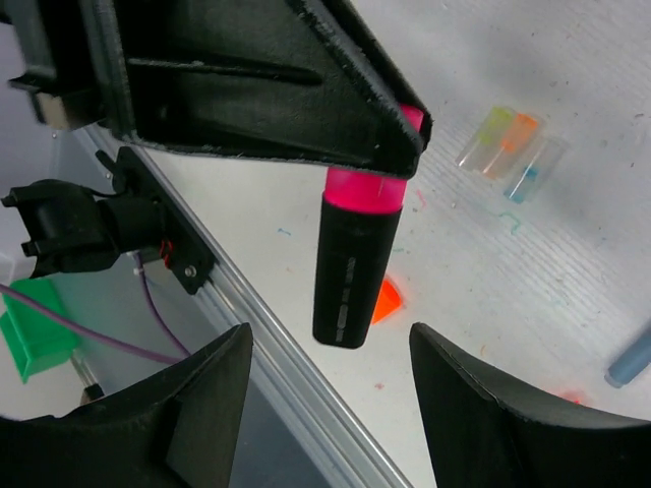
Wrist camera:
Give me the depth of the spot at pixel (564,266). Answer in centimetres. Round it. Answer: 23 cm
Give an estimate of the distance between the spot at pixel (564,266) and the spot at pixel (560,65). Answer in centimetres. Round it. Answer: 11 cm
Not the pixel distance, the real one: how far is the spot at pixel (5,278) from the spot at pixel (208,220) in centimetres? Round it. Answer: 18 cm
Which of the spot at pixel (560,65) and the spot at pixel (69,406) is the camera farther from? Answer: the spot at pixel (69,406)
